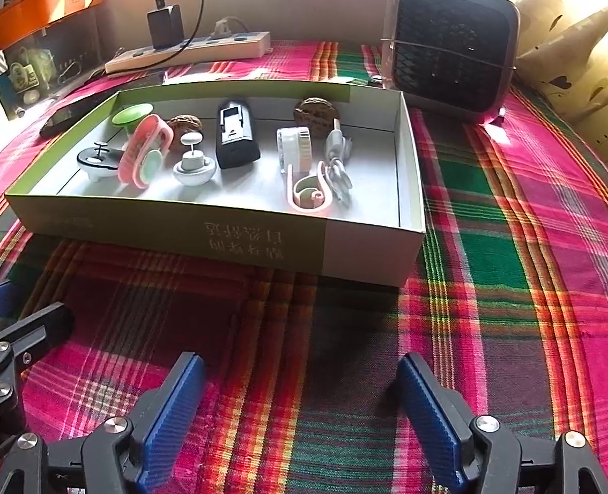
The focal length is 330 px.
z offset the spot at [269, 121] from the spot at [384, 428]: 14 centimeters
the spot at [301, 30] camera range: 49 centimeters
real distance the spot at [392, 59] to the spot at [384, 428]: 28 centimeters
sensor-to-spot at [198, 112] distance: 25 centimeters
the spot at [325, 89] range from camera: 22 centimeters
